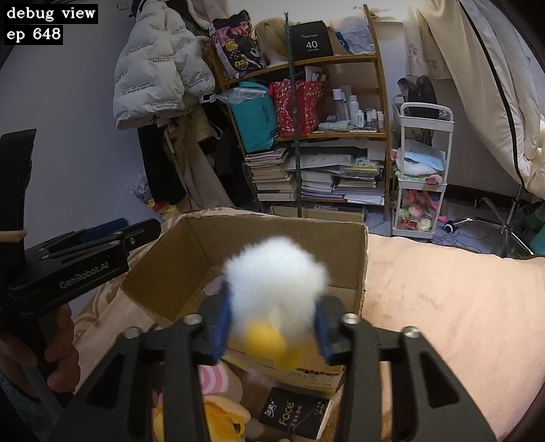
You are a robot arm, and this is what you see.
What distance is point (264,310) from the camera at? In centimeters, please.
around 9.0 cm
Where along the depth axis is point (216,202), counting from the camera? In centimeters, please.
around 113.3 cm
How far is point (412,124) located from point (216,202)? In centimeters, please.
around 100.1 cm
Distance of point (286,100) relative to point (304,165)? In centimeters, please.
around 31.7 cm
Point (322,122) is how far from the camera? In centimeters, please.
around 83.5 cm
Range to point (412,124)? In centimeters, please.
around 48.9 cm
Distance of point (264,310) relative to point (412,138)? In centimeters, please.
around 96.4 cm
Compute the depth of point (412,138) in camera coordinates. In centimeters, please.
around 70.2 cm
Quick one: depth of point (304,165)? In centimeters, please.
around 94.3 cm
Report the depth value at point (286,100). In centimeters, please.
around 74.6 cm
